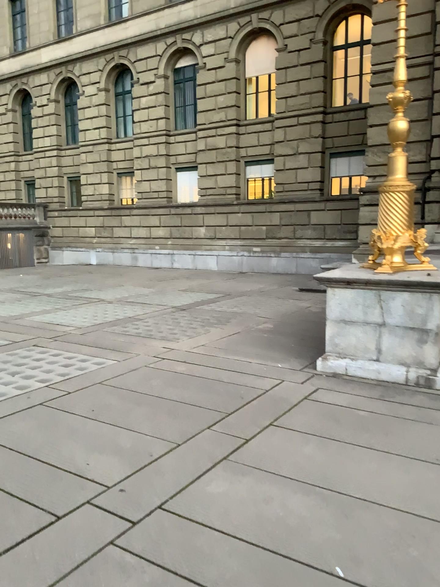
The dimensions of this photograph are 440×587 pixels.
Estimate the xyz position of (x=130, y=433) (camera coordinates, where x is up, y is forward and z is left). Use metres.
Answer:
(-1.19, 3.96, 0.72)

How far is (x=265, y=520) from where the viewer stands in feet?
9.13

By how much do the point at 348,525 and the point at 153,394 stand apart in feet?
8.34

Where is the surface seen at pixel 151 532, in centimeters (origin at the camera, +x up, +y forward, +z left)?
(-135, 268, 37)

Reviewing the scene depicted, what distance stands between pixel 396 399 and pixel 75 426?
297cm

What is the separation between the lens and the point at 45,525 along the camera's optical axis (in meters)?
2.73

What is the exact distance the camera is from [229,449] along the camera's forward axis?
368 centimetres

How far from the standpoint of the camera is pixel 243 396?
15.7 feet

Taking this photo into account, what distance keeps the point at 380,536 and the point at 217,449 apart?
4.52 ft

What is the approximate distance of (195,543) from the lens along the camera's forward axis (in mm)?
2580

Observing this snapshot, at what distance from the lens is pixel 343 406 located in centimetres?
452

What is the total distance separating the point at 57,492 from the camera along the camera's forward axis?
3072 millimetres

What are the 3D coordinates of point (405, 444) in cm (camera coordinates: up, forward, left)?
(-121, 372, -143)

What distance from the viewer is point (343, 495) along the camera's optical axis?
3.04 m

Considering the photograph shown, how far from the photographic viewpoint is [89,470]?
337 cm
